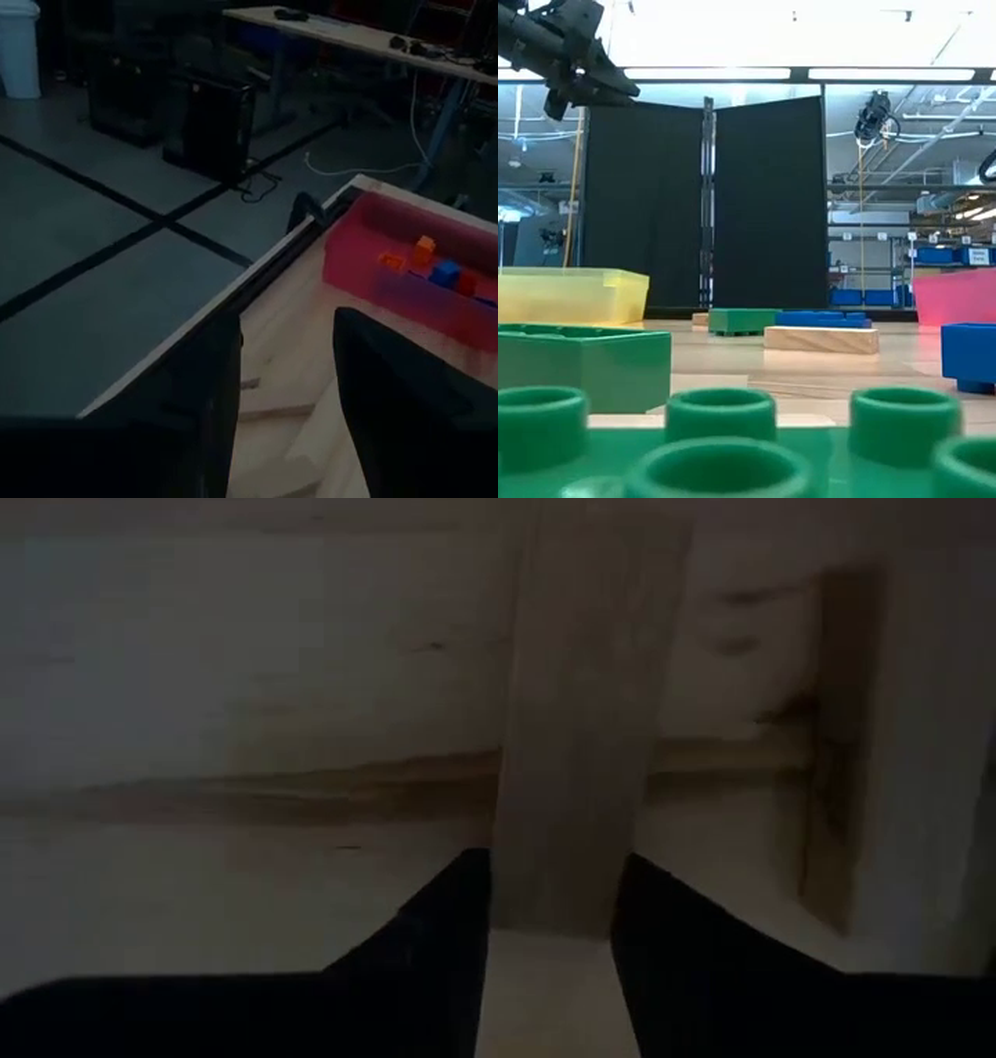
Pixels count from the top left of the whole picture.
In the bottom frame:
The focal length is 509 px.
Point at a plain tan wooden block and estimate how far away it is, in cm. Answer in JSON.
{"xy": [580, 731], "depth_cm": 9.7}
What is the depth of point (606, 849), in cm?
10.2
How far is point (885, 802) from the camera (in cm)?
9.5
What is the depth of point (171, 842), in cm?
10.4
